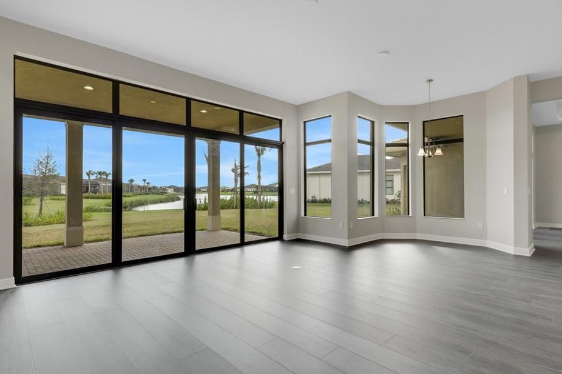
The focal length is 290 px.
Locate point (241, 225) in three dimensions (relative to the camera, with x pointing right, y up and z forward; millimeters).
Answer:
(-804, -791, 6017)

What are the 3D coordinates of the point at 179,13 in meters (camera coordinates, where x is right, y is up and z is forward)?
(-1.18, 2.03, 3.36)

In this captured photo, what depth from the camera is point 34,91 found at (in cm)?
378

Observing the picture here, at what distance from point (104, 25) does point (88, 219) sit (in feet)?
8.53

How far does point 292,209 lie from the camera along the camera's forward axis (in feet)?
22.4

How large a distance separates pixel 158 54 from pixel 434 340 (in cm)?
492

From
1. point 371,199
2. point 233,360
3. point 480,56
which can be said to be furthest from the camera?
point 371,199

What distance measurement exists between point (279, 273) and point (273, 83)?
3.55m

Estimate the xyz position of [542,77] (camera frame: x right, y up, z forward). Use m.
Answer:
(4.73, 1.99, 5.05)

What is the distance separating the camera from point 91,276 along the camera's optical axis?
154 inches

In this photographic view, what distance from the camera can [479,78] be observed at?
203 inches

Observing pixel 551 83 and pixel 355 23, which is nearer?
pixel 355 23

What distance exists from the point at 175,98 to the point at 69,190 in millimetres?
2166

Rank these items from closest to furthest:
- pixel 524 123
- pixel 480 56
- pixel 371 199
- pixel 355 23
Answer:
pixel 355 23
pixel 480 56
pixel 524 123
pixel 371 199

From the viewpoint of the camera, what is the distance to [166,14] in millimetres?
3382

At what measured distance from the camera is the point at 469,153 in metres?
6.09

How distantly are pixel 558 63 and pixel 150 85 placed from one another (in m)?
6.57

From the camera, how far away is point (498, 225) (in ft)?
18.2

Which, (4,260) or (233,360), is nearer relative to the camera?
(233,360)

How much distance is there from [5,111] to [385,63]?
520 cm

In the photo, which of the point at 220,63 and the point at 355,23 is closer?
the point at 355,23

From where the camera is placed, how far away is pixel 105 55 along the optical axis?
13.8ft

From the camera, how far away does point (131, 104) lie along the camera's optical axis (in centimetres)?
455
